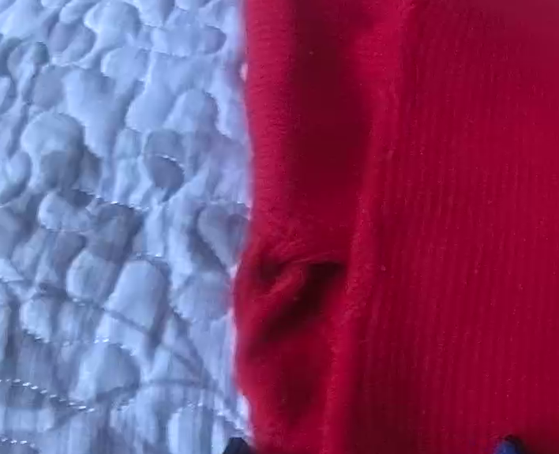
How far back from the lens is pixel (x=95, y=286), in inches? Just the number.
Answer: 5.3
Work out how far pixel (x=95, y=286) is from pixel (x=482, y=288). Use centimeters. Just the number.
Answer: 11.0
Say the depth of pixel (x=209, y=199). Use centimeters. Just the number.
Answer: 15.3
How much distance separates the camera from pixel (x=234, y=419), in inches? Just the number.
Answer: 4.7
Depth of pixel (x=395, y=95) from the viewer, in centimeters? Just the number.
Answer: 15.0
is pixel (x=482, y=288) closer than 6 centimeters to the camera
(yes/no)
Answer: no
